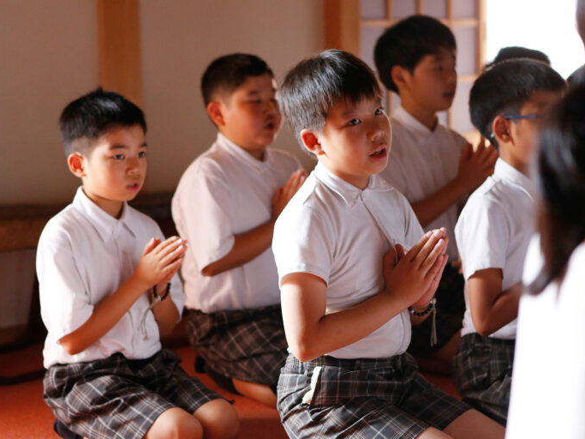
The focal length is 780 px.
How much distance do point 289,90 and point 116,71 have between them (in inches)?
76.9

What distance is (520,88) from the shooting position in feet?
6.57

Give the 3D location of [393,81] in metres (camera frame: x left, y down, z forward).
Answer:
(-0.38, -0.52, 2.96)

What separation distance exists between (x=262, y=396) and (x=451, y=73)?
1.34 metres

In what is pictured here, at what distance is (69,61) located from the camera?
3.33m

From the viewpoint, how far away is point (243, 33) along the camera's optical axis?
381 centimetres

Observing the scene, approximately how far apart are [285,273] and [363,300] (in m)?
0.19

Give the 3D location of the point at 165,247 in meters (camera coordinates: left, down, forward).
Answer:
(0.31, 0.07, 1.93)

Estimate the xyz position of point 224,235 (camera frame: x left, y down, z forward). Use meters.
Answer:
(0.21, 0.05, 2.45)

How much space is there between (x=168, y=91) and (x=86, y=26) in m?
0.46

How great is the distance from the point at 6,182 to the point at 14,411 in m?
1.07

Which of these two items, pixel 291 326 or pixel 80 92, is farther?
pixel 80 92

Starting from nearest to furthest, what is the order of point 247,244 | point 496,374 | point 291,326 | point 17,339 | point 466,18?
point 291,326
point 496,374
point 247,244
point 17,339
point 466,18

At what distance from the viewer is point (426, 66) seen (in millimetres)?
2833

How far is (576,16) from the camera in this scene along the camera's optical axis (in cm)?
80

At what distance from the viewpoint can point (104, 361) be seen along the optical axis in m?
2.00

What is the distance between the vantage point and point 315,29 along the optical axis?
4075mm

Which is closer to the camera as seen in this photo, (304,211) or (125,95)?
(304,211)

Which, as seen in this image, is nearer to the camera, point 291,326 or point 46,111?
point 291,326

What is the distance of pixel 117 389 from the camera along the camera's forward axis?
1954 millimetres

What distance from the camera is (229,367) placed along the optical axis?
8.32 ft

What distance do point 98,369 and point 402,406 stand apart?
0.81 m

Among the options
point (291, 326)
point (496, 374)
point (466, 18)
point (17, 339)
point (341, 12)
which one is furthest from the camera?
point (466, 18)
